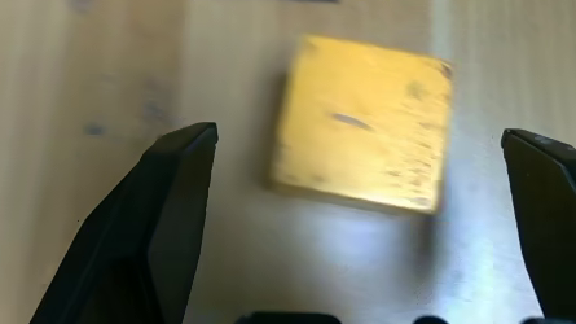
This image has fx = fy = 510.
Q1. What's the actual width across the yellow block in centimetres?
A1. around 3.7 cm

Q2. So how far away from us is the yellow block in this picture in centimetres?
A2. around 11.5 cm

